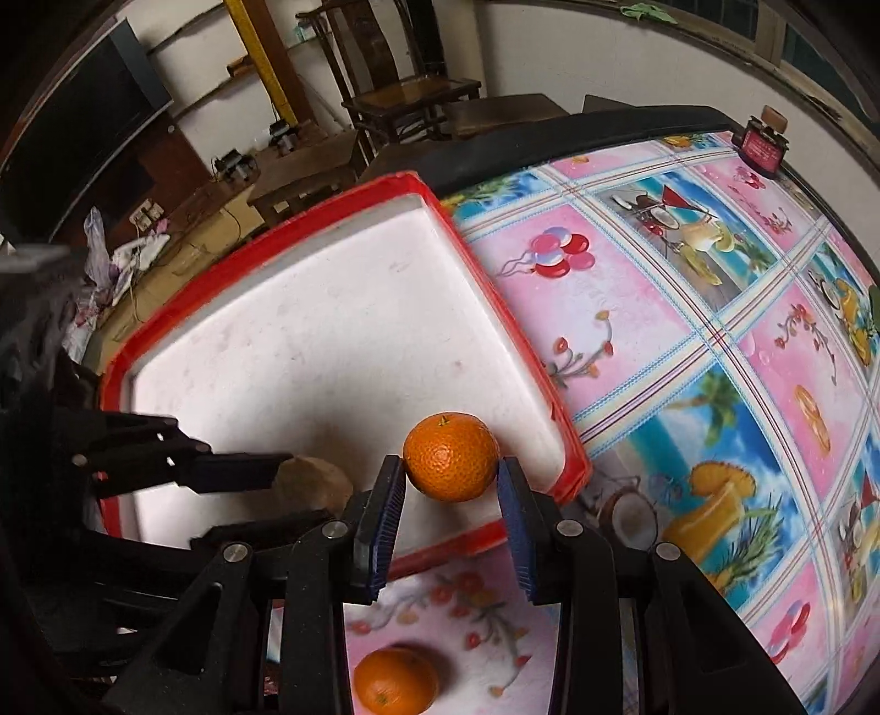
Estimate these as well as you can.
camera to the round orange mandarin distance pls Approx. 11.3 centimetres
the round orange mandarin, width Approx. 3.6 centimetres
